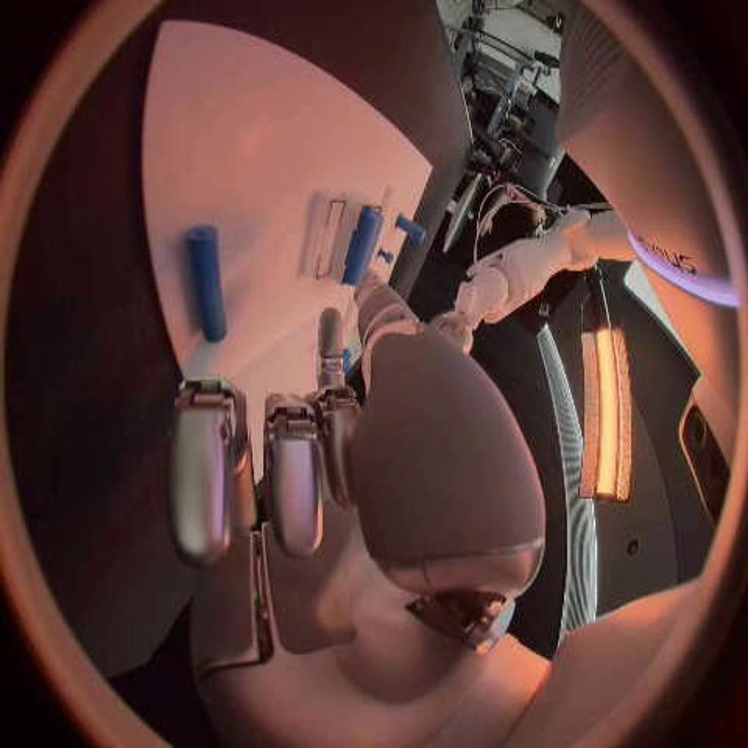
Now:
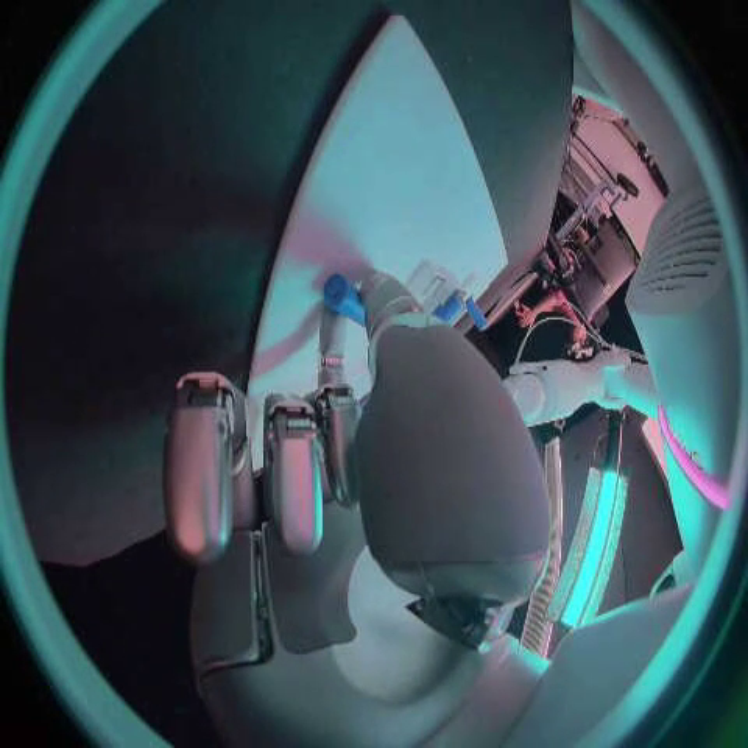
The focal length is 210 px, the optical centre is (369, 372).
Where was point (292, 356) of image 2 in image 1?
[216, 350]
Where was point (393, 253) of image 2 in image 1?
[268, 201]
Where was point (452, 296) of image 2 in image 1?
[363, 214]
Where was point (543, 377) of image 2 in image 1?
[502, 266]
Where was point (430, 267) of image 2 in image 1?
[326, 195]
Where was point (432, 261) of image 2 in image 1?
[326, 189]
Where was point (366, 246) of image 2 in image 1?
[233, 209]
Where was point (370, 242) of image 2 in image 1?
[234, 203]
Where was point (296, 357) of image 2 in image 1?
[222, 349]
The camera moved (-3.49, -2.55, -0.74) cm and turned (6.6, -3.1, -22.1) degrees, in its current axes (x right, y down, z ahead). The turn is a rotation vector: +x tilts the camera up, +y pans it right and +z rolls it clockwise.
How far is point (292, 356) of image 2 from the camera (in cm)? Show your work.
In image 1: (216, 350)
Lens distortion: too large to triangulate
Depth by eye: about 13.2 cm
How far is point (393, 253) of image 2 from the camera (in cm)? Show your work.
In image 1: (268, 201)
Lens distortion: too large to triangulate
Depth by eye: about 11.5 cm
